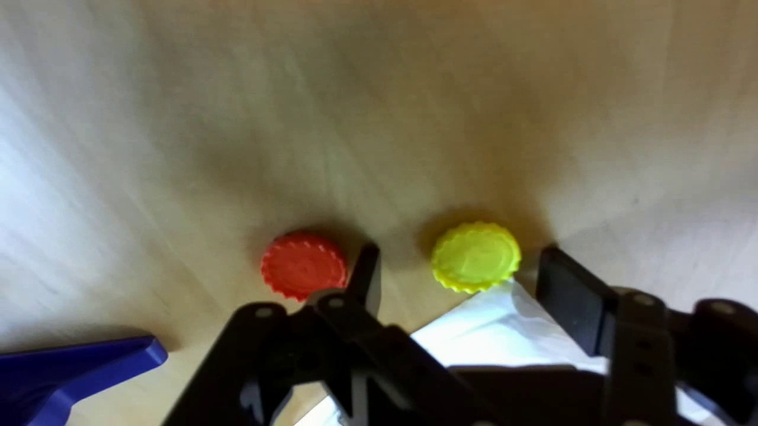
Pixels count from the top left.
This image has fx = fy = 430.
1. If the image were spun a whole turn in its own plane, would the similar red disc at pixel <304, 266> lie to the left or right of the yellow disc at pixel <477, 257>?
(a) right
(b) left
(b)
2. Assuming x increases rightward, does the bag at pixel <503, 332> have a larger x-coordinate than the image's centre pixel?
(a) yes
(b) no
(a)
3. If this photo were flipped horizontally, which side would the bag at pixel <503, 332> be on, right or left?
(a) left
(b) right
(a)
